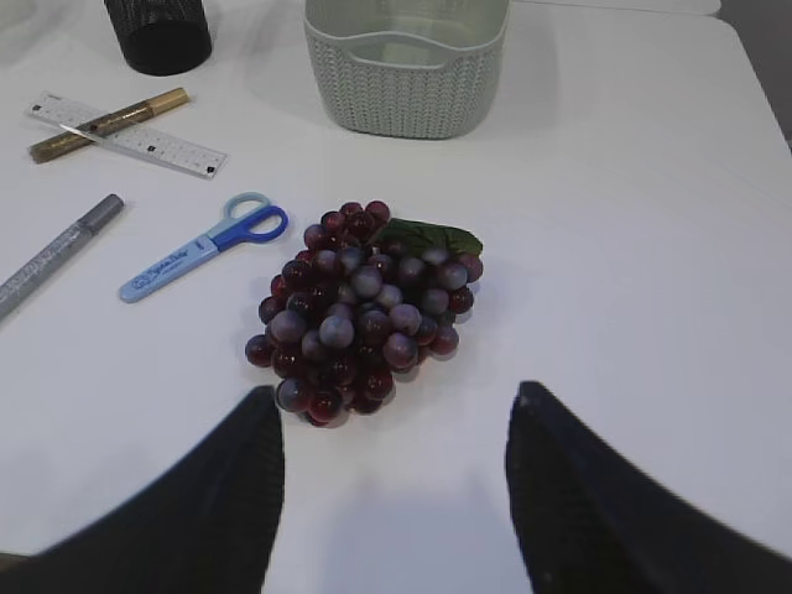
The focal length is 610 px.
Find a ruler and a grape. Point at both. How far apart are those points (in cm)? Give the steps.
Ruler: at (144, 142), depth ≈ 49.0 cm
Grape: at (337, 333), depth ≈ 31.5 cm
Difference in the image plane ≈ 21.9 cm
Depth difference = 49.0 - 31.5 = 17.5 cm
Distance = √(difference in the image plane² + depth difference²) = √(21.9² + 17.5²) = 28.0 cm
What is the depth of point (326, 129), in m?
0.51
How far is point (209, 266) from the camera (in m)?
0.42
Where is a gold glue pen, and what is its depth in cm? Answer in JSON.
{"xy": [125, 118], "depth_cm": 49.7}
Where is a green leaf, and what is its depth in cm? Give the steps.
Pixel: (416, 234)
Edges: (379, 232), (481, 248)
Apparent size = √((481 - 379)² + (248 - 232)²) = 103 px
Physical size ≈ 6.4 cm
Depth = focal length × physical size / apparent size = 610 × 6.4 / 103 = 37.9 cm
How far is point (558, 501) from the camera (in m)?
0.09
